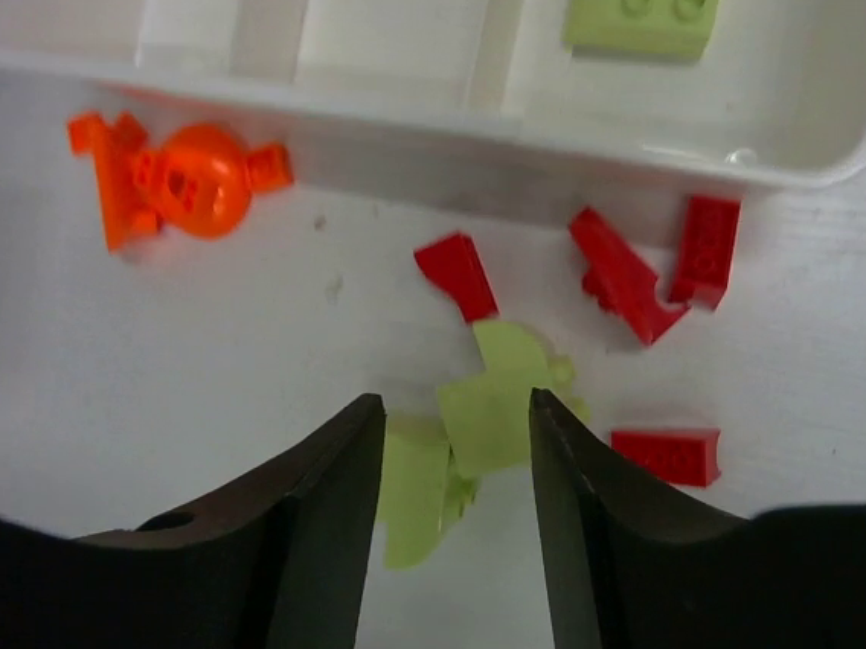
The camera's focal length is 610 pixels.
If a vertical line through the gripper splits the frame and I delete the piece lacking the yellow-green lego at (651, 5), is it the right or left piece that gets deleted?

Left

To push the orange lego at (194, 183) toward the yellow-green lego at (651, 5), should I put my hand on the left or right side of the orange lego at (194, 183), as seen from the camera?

Left

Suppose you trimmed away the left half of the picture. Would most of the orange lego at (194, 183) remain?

No

